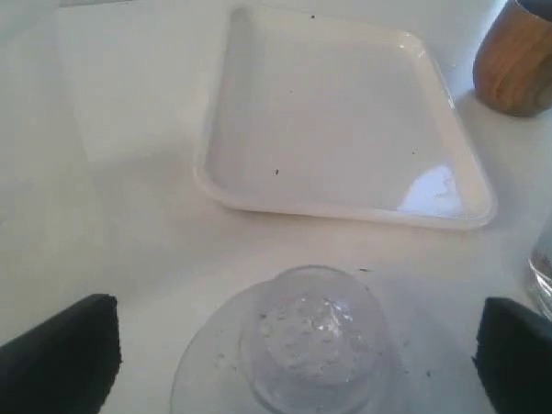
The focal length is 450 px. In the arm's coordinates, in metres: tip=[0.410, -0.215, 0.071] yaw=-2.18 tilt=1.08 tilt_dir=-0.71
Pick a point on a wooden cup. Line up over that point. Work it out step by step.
Wooden cup: pixel (531, 57)
Spot straight below the gripper: (267, 394)
Error right in the image ≈ 0.179 m
Error up in the image ≈ 0.235 m
Image right, in the arm's axes = (cos(yaw), sin(yaw)) = (cos(-2.18), sin(-2.18)) = (-0.572, -0.820)
Image up, in the arm's axes = (-sin(yaw), cos(yaw)) = (0.820, -0.572)
Move = error right × image right + error up × image up = 0.179 × (-0.572, -0.820) + 0.235 × (0.820, -0.572) = (0.090, -0.281) m
Target = tip + move = (0.410, -0.215) + (0.090, -0.281) = (0.500, -0.496) m
Length of the move = √(0.090² + (-0.281)²) = 0.295 m
Lined up before the move (within 0.02 m)? 0.295 ≥ 0.02, so no
